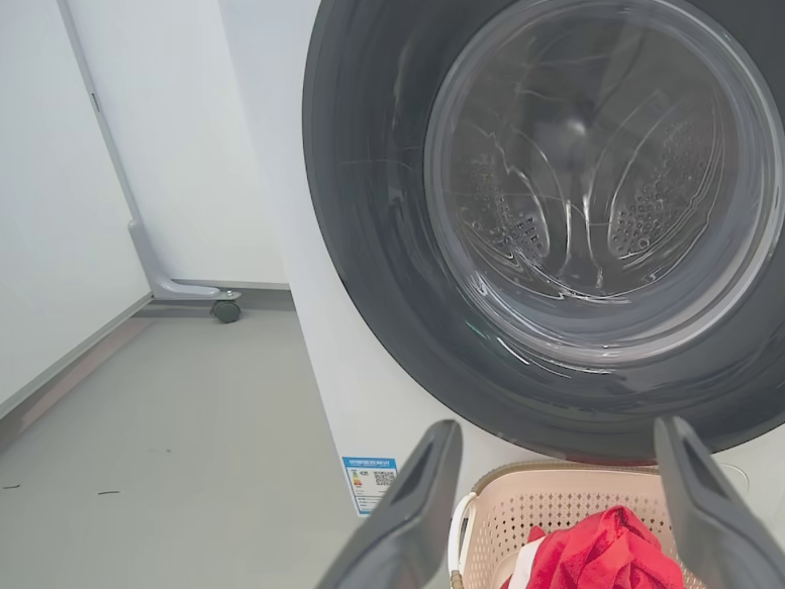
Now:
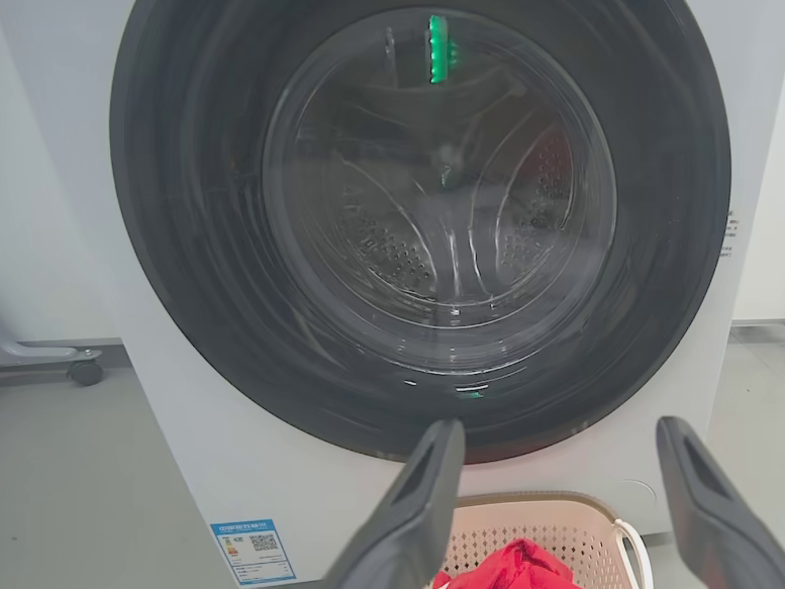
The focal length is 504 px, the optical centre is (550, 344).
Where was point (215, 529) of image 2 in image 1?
[346, 462]
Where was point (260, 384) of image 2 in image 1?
[400, 337]
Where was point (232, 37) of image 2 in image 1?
[408, 20]
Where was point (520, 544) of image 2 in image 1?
[619, 510]
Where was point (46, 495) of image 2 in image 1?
[196, 415]
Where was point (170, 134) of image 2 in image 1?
[347, 108]
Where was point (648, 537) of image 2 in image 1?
hidden
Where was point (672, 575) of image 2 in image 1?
hidden
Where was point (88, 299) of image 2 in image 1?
[232, 245]
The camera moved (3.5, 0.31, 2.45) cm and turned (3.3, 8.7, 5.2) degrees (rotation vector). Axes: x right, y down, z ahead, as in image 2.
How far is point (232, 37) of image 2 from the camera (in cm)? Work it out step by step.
In image 1: (408, 20)
Lens distortion: too large to triangulate
Estimated depth ≈ 32.4 cm
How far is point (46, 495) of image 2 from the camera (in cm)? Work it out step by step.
In image 1: (196, 415)
Lens distortion: too large to triangulate
Estimated depth ≈ 68.5 cm
